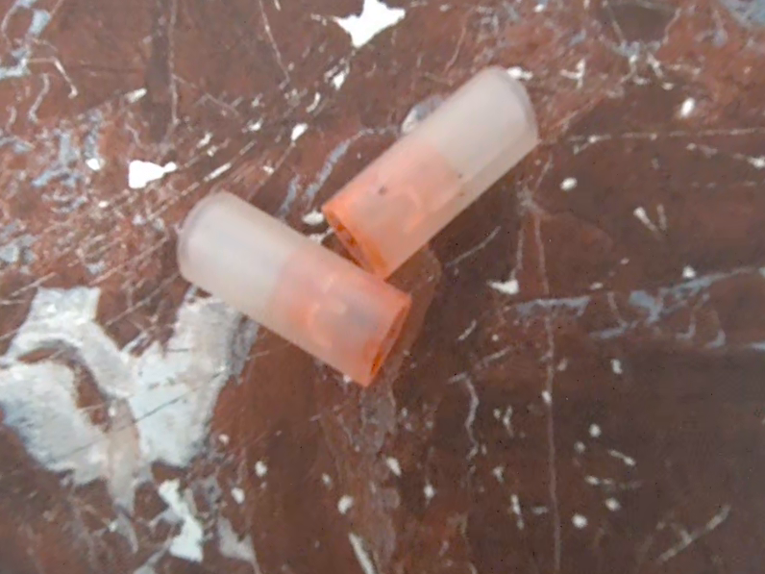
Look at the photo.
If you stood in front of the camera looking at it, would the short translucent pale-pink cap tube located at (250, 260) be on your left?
No.
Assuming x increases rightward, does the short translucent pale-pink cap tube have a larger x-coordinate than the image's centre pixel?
No.
